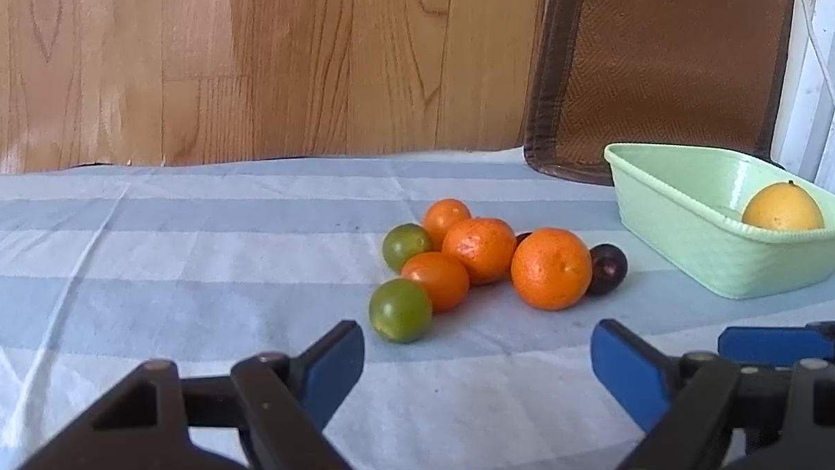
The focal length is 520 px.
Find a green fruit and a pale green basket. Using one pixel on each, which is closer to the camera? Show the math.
Green fruit: at (400, 309), depth: about 21.5 cm
Pale green basket: at (682, 196), depth: about 29.0 cm
Compare the depths: 21.5 < 29.0
Answer: green fruit
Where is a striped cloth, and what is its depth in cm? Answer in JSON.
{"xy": [52, 282], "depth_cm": 20.7}
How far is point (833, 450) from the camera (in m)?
0.058
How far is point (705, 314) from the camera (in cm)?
27.3
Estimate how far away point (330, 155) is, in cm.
48.0
